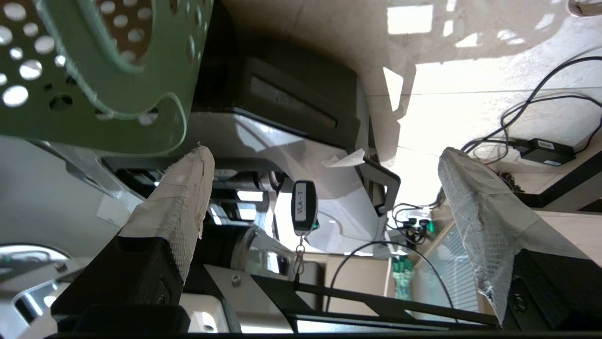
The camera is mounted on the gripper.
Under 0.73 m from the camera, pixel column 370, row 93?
Yes.

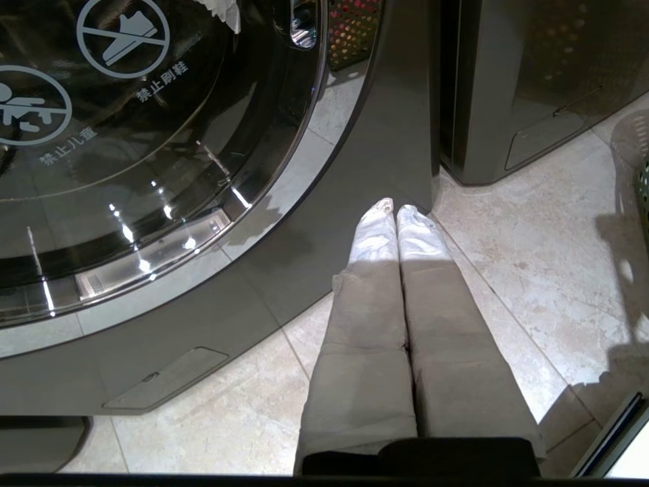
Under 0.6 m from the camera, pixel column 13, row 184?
Yes.

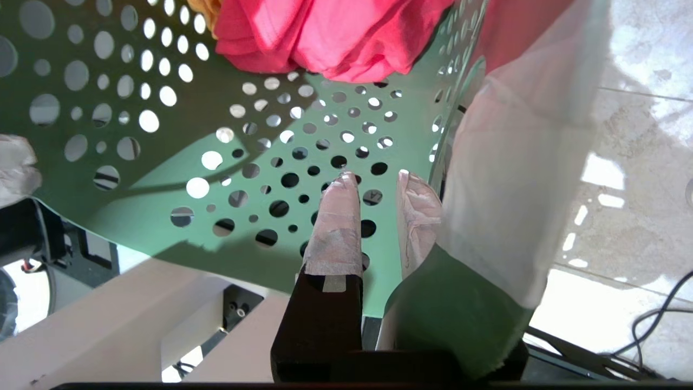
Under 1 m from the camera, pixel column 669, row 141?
Yes.

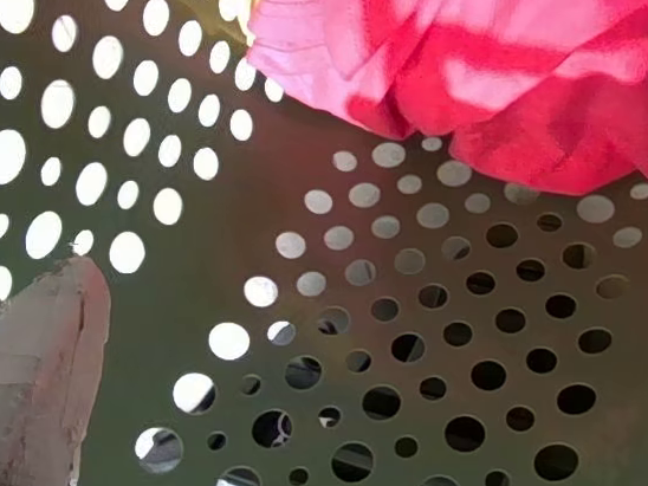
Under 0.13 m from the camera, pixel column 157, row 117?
No.

